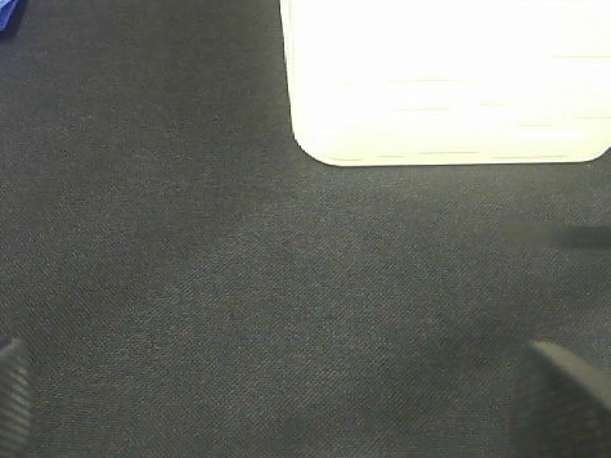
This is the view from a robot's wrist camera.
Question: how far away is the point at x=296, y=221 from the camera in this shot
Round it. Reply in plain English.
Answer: The point at x=296, y=221 is at a depth of 0.39 m.

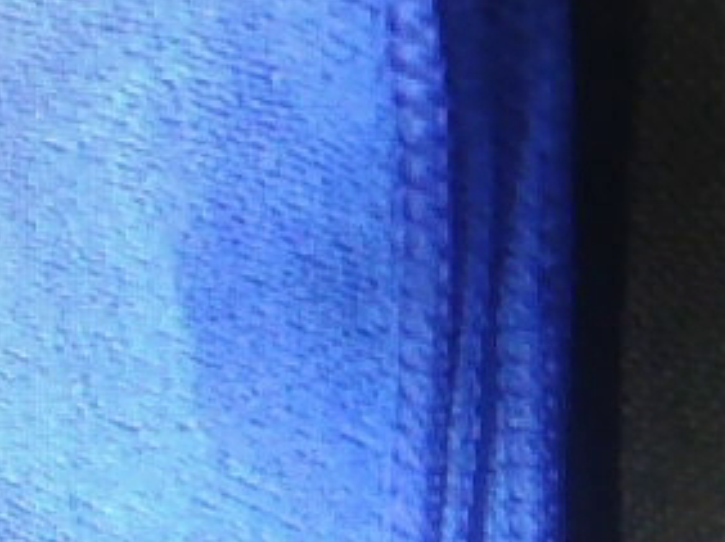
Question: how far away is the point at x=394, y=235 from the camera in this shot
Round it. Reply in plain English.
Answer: The point at x=394, y=235 is at a depth of 0.12 m.

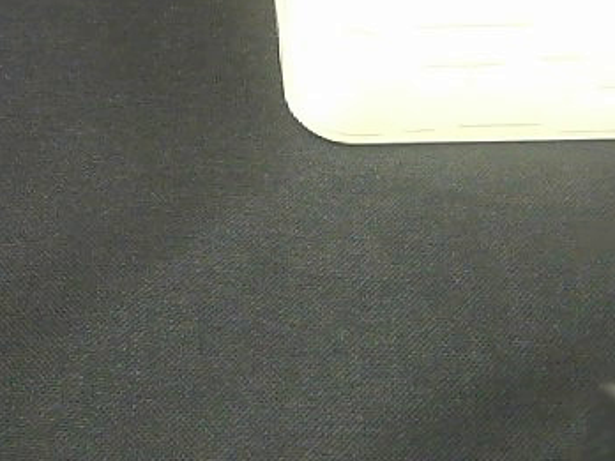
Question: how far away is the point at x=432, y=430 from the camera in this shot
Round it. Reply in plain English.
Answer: The point at x=432, y=430 is at a depth of 0.34 m.

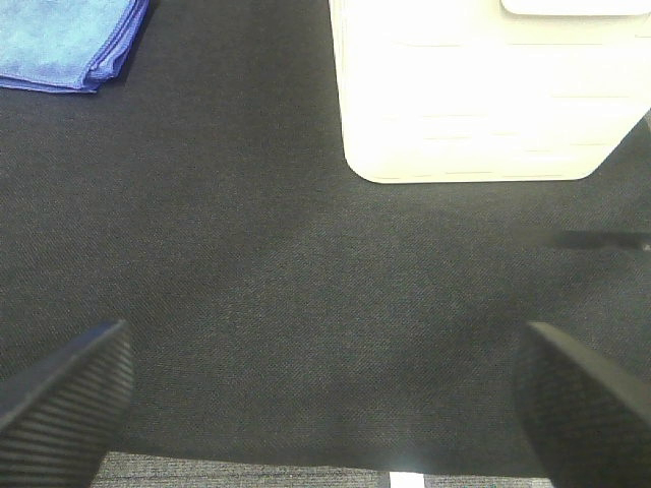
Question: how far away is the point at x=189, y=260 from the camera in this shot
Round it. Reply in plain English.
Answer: The point at x=189, y=260 is at a depth of 0.37 m.

